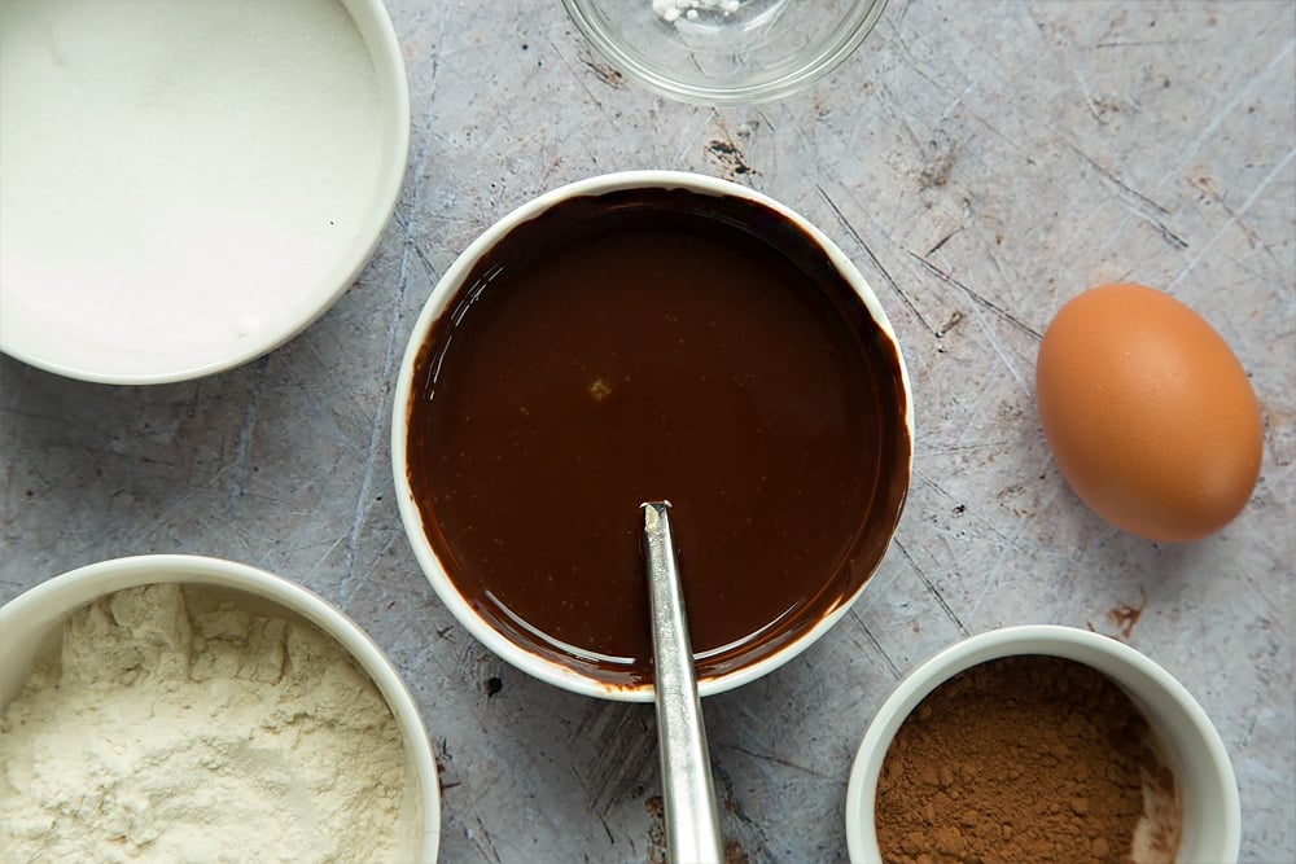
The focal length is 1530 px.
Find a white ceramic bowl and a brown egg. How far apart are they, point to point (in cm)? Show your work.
White ceramic bowl: at (403, 424), depth ≈ 31.0 cm
Brown egg: at (1147, 413), depth ≈ 31.3 cm
Gap in the image plane ≈ 15.2 cm
Depth gap = 31.3 − 31.0 = 0.3 cm
Straight-line distance = √(gap in the image plane² + depth gap²) = √(15.2² + 0.3²) = 15.2 cm
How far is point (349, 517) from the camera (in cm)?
33.7
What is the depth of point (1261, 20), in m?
0.343
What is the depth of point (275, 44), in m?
0.322
